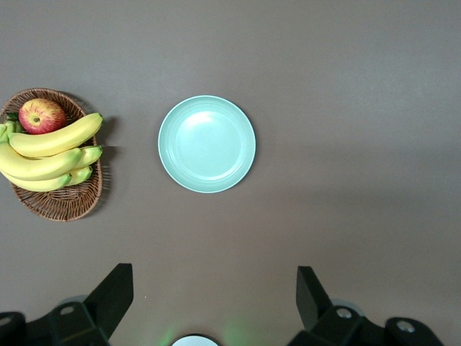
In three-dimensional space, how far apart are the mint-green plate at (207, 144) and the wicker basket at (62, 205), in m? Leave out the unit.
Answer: 0.354
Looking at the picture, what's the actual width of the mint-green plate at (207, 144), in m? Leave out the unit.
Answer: 0.199
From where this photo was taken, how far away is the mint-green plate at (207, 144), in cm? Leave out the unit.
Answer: 58.5
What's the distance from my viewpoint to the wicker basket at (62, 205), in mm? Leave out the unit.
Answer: 618
